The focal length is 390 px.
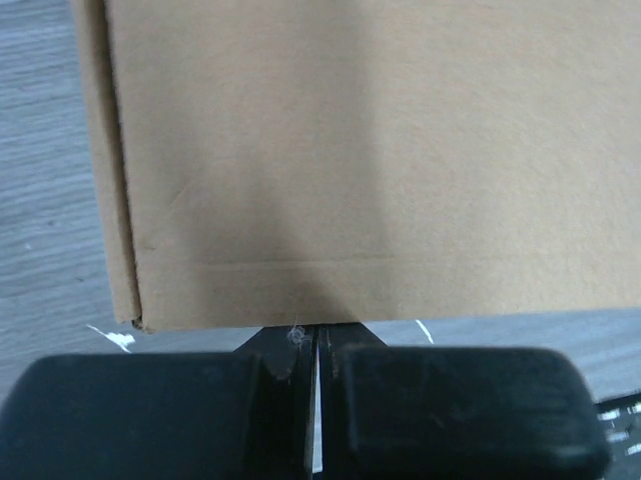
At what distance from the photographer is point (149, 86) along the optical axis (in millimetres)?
99

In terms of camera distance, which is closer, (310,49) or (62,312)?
(310,49)

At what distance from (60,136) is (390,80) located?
12.4cm

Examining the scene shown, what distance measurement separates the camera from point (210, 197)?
106 mm

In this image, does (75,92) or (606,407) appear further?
(606,407)

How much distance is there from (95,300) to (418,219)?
13.9 centimetres

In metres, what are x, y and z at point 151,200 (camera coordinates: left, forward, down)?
(0.046, 0.106, -0.011)

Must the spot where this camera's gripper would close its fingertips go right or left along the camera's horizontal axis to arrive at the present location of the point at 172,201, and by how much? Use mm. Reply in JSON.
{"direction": "left", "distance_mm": 38}

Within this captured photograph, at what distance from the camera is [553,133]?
0.368ft

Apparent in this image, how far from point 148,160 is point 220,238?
0.028m

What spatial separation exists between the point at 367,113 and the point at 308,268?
44mm

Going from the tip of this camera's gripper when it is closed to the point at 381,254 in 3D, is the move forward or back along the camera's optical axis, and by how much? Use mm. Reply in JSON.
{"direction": "back", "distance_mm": 42}

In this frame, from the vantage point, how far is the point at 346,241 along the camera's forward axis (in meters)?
0.107

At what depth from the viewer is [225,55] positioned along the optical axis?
0.097 m

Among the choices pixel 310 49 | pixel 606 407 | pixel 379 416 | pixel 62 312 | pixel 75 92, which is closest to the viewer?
pixel 379 416

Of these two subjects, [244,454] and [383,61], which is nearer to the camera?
[244,454]

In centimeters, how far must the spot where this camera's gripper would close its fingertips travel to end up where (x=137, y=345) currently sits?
8.8

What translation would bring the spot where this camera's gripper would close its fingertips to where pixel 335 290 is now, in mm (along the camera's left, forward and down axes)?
(-6, -42, -4)

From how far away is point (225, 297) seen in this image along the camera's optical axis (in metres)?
0.108

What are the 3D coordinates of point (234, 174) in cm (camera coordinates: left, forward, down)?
(2.3, 10.5, -1.8)

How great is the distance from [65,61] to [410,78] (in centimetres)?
12.3

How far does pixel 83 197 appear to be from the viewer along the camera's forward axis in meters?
0.154

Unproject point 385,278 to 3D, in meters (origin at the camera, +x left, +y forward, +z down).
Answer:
(-0.018, 0.108, 0.010)

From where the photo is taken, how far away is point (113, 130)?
0.104 metres

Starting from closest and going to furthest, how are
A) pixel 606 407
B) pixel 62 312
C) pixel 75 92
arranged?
pixel 75 92
pixel 62 312
pixel 606 407

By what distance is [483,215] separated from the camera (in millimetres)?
110

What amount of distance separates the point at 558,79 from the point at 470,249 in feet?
0.188
